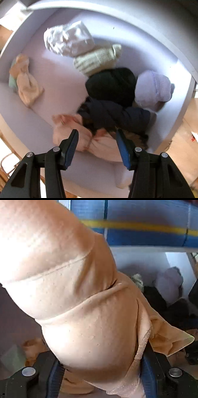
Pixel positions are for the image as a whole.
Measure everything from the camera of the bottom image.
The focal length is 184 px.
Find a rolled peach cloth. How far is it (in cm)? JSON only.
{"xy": [55, 271], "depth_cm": 6.7}
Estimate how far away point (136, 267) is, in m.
0.41
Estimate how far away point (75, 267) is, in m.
0.07
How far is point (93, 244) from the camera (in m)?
0.07
